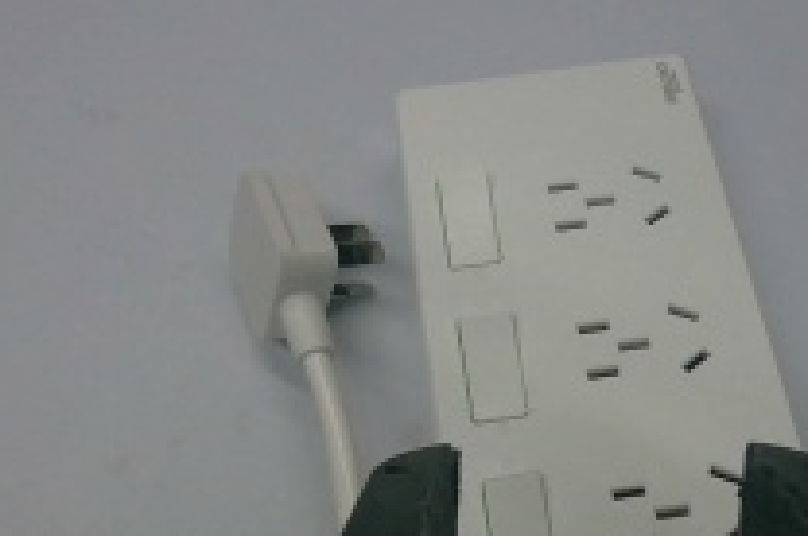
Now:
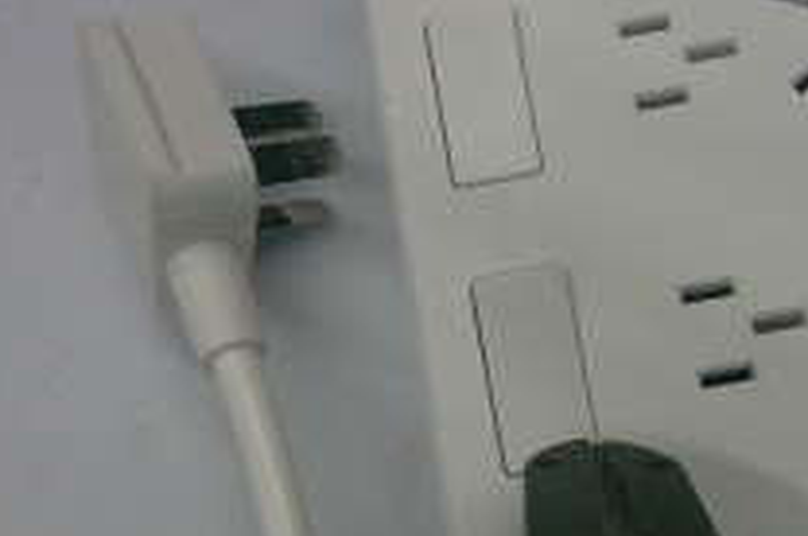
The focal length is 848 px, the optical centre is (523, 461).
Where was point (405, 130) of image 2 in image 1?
[424, 238]
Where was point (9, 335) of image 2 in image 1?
[163, 356]
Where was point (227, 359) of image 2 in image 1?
[312, 358]
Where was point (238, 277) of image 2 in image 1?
[320, 315]
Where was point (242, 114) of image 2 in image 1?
[328, 226]
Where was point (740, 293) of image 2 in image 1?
[612, 329]
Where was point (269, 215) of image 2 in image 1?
[337, 287]
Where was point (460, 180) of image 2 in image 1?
[453, 265]
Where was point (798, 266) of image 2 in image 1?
[645, 316]
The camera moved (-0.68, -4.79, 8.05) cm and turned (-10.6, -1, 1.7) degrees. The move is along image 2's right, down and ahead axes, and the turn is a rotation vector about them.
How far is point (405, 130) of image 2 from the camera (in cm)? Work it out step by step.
Same point in image 1: (424, 238)
Lens distortion: small
Without the rotation = (424, 238) rotated by (10.6, 1, -1.7) degrees = (423, 63)
Disparity in y = 63 - 130 = -67 px
Pixels from centre = 63 - 461 = -398 px
Depth = (focal length * move down - pixels from centre * move ahead) / disparity = (848 * (-4.79) - (-398) * 8.05) / (-67) = (-4061.92 - (-3203.9)) / (-67) = -858.02 / (-67) = 12.8 cm
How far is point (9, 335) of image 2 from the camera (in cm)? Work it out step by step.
Same point in image 1: (163, 356)
Lens distortion: small
Without the rotation = (163, 356) rotated by (10.6, 1, -1.7) degrees = (161, 204)
Disparity in x = 161 - 9 = 152 px
Pixels from centre = 161 - 523 = -362 px
Depth = (focal length * move right - pixels from centre * move ahead) / disparity = (848 * (-0.68) - (-362) * 8.05) / 152 = (-576.64 - (-2914.1)) / 152 = 2337.46 / 152 = 15.4 cm
